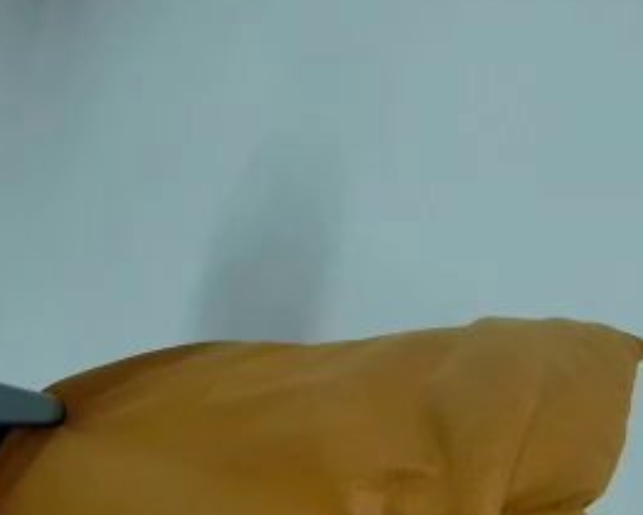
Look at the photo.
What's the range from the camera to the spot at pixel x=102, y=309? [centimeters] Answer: The estimated depth of the spot at pixel x=102, y=309 from the camera is 89.4 cm.
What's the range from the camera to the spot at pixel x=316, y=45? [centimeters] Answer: The estimated depth of the spot at pixel x=316, y=45 from the camera is 60.7 cm.
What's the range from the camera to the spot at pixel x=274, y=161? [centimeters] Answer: The estimated depth of the spot at pixel x=274, y=161 from the camera is 62.2 cm.
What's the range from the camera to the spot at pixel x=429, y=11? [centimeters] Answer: The estimated depth of the spot at pixel x=429, y=11 from the camera is 50.5 cm.
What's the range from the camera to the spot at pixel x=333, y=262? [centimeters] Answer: The estimated depth of the spot at pixel x=333, y=262 from the camera is 54.2 cm.
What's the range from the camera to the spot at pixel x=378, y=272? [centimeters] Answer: The estimated depth of the spot at pixel x=378, y=272 from the camera is 50.2 cm.
